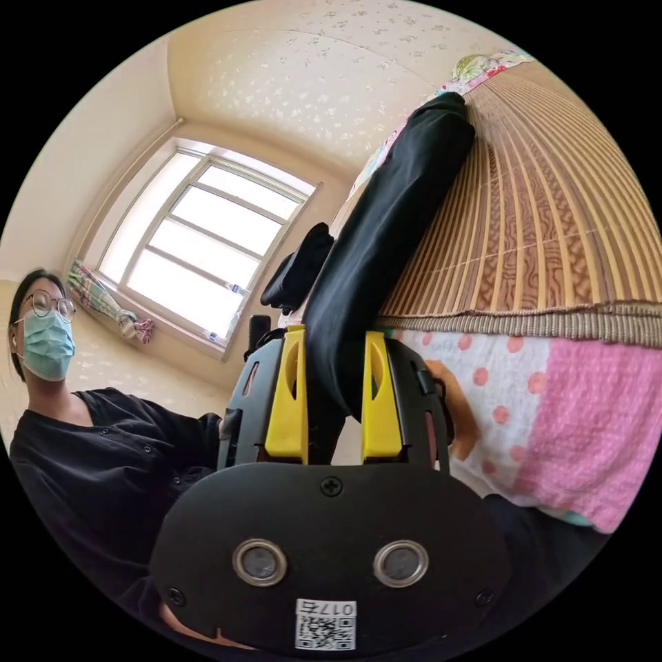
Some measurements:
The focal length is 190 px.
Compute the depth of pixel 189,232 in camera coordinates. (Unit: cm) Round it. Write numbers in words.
one hundred forty-one centimetres
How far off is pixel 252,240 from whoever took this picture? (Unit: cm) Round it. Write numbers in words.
one hundred sixty-two centimetres
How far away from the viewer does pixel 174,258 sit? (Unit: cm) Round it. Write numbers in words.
one hundred thirty-eight centimetres
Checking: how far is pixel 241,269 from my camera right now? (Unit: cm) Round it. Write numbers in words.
one hundred sixty-one centimetres
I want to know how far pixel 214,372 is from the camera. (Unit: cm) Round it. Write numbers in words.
one hundred fifty-four centimetres
